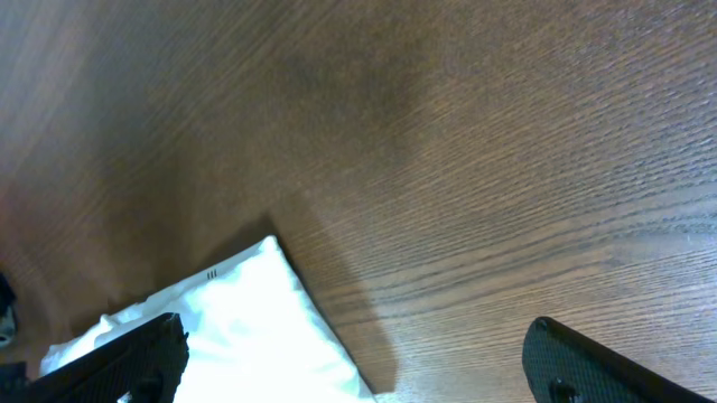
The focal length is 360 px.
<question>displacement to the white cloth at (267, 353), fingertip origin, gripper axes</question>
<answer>left 0.069 m, down 0.154 m and forward 0.134 m</answer>
